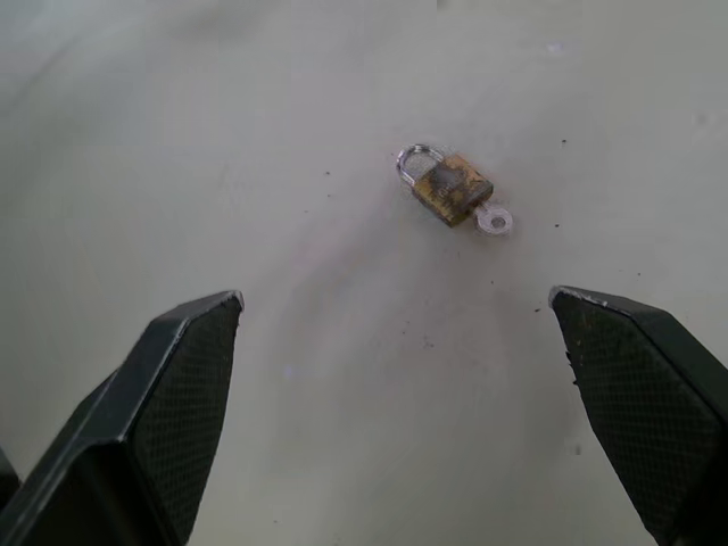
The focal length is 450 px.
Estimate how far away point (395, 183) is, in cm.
18.7
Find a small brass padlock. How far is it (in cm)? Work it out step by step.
Location: (453, 190)
Edges: (436, 213), (475, 169)
Span in pixels = sqrt((475 - 436)**2 + (213 - 169)**2) = 59 px
Actual span ~ 2.3 cm
Distance from the camera = focal length * actual span / span in pixels = 450 * 2.3 / 59 = 17.5 cm
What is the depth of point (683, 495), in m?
0.06
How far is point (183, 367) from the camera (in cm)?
6.9
